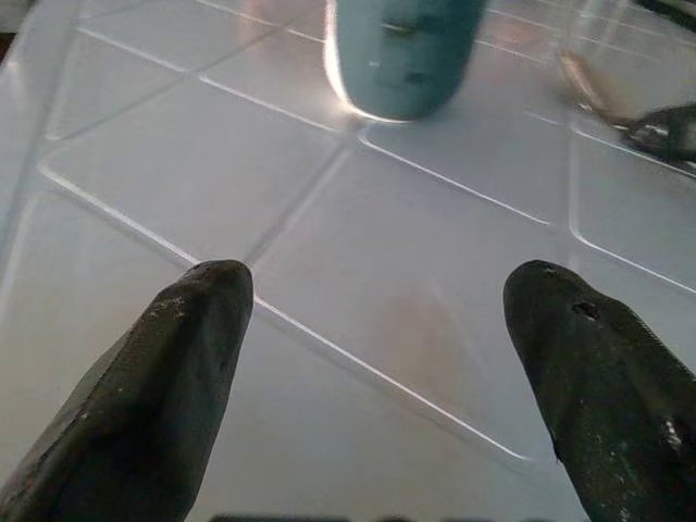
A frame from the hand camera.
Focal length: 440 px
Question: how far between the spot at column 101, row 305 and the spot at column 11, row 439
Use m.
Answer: 0.040

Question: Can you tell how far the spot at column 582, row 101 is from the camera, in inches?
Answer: 11.1

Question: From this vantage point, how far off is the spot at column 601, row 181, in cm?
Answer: 21.3

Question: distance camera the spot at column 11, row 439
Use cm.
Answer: 9.6

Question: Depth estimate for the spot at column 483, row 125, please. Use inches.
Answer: 9.4

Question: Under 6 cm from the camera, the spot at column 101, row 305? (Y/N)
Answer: N

